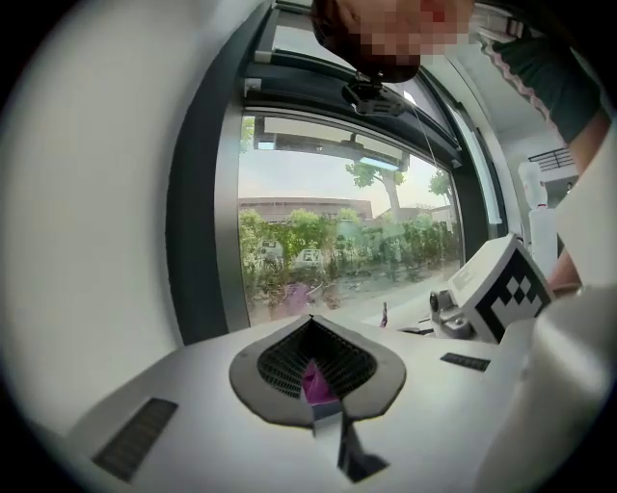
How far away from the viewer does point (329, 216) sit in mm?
492

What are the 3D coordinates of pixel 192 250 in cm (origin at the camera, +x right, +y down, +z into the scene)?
(-29.9, 1.3, 31.4)

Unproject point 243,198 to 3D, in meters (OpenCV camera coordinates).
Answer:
(-0.197, -0.142, 0.403)

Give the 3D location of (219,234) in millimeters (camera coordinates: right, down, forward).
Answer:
(-225, -29, 330)

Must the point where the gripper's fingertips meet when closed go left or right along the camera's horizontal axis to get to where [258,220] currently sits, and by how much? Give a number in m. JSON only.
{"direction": "left", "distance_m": 0.159}

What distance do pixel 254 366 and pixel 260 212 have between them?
16.44 inches

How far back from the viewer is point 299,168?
0.466 m

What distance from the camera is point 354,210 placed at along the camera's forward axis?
52.8 centimetres

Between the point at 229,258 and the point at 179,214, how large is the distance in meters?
0.186

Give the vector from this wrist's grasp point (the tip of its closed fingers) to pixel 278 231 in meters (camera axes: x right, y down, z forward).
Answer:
(-0.103, -0.097, 0.325)

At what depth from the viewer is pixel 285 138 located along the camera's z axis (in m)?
0.452

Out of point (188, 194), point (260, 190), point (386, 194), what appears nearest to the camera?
point (188, 194)

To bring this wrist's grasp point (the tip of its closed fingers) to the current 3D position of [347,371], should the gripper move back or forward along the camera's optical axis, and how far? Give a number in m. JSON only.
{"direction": "back", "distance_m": 0.043}

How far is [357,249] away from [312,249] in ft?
0.577

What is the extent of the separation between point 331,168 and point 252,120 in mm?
343

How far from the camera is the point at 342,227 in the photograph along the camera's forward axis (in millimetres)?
507

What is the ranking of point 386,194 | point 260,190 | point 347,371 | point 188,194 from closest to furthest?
point 347,371, point 188,194, point 260,190, point 386,194

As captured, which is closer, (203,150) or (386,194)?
(203,150)

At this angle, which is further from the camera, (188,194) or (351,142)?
(351,142)

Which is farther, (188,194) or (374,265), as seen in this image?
(374,265)

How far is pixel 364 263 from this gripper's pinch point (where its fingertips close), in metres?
0.477

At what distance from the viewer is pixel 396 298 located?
1.986 ft

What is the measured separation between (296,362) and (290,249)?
1.229 ft

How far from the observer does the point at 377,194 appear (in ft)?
1.869

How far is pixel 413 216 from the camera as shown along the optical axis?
2.121 ft

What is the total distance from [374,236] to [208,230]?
566 millimetres

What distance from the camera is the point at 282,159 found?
1.474ft
